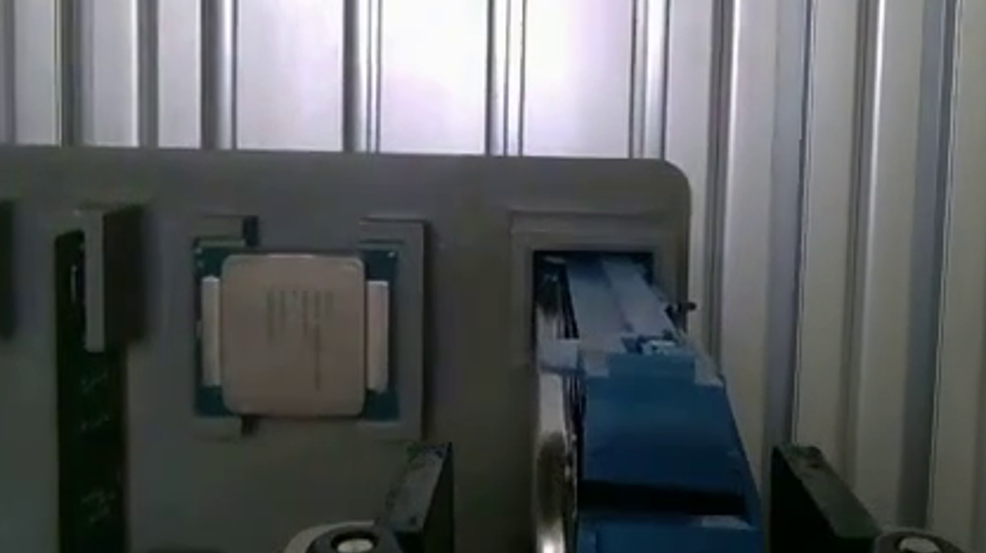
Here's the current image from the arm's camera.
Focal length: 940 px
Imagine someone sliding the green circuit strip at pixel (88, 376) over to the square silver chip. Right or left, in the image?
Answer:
Right.
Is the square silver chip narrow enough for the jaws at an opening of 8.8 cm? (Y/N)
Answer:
Y.
